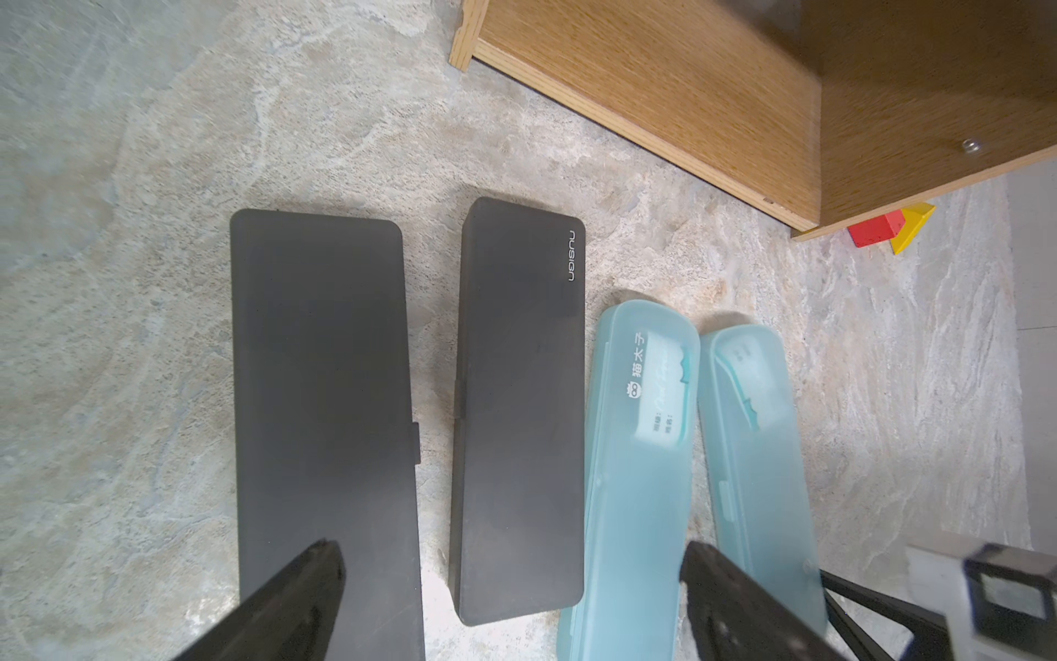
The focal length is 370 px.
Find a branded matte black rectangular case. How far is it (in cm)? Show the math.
Position in the image: (518, 401)
Endpoints: (454, 411), (583, 412)
Size in pixels = √((583 - 454)² + (412 - 411)²) = 129 px
True size ≈ 7.0 cm
Distance from the camera = focal length · true size / size in pixels = 370 · 7.0 / 129 = 20.1 cm
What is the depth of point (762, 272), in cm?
30.1
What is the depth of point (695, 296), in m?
0.271
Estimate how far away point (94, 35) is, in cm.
15.5
